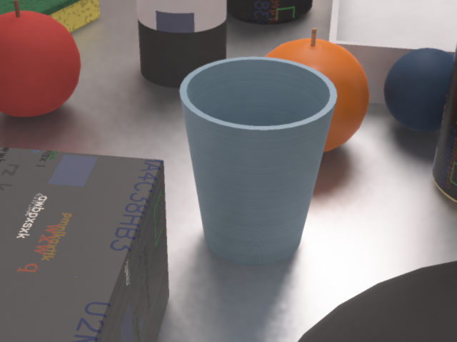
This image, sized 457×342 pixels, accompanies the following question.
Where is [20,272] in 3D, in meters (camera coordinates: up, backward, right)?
(-0.033, -0.245, -0.067)

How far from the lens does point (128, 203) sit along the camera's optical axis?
0.909 ft

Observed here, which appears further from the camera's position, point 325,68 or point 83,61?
point 83,61

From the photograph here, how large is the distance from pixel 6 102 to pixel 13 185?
17.8 cm

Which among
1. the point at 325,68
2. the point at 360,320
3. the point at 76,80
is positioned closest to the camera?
the point at 360,320

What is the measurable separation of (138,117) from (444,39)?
24.9cm

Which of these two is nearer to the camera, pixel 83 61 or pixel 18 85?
pixel 18 85

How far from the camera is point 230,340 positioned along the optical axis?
32.2cm

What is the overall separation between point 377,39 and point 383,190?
0.646 feet

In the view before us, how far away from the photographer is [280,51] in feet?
1.389

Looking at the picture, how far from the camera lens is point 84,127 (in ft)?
1.537

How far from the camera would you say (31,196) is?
0.919 ft

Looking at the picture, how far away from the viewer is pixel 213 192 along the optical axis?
0.341m

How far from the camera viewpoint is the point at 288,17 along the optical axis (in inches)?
23.60

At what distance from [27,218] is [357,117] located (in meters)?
0.212

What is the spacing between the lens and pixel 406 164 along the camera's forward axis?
0.438 metres

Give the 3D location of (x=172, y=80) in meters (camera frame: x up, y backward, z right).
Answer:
(0.061, -0.510, -0.037)
